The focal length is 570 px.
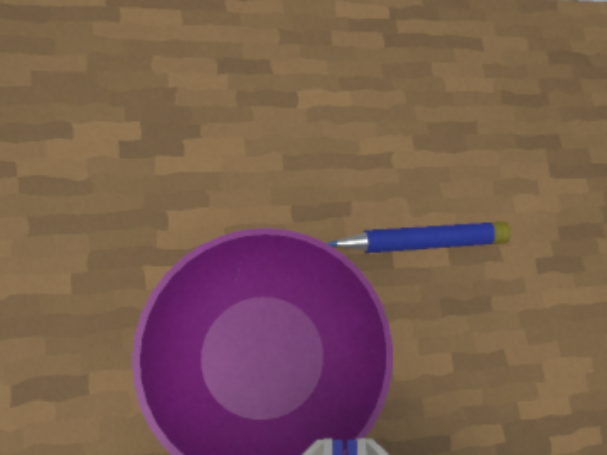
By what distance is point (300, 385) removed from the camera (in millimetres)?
276

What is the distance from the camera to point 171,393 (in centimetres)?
25.4

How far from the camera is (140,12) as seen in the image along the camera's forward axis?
324 millimetres

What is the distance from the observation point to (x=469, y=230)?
30.3 centimetres

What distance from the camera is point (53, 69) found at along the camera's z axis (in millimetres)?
308

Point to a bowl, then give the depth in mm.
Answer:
(260, 354), 277 mm

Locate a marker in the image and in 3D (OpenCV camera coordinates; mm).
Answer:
[425,238], at (66, 6, 298)

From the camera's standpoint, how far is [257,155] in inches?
12.22
